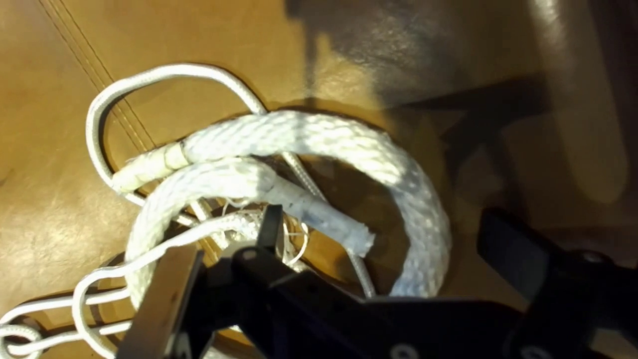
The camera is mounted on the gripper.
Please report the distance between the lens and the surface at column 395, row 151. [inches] Its depth is about 6.3 inches.
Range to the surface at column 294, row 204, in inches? 7.0 inches or so.
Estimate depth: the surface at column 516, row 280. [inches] It's roughly 5.3 inches from the lens.
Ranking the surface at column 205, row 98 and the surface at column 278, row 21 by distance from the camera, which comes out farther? That's the surface at column 205, row 98.
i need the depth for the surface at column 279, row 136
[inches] About 6.7 inches from the camera.
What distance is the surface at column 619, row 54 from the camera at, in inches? Around 5.2 inches.
